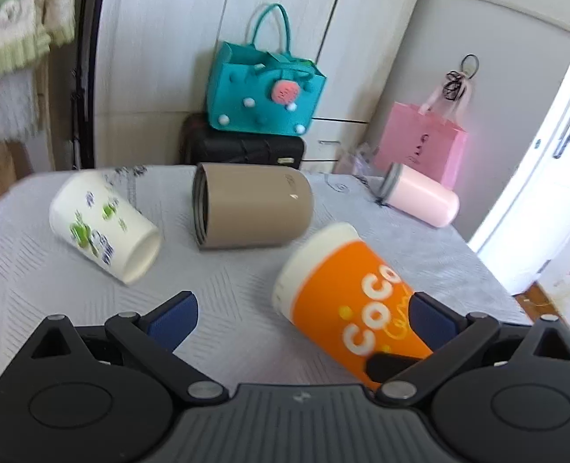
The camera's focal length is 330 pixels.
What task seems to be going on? Picking up cups from the table
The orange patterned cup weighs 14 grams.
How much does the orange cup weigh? The orange cup weighs 14 grams.
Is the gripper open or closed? Open
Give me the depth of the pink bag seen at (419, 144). Looks like 99.6 centimeters.
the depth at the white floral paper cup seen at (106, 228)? Looks like 22.0 centimeters.
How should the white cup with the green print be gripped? Gently, to avoid crushing it
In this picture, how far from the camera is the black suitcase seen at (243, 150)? Roughly 86.3 centimeters from the viewpoint.
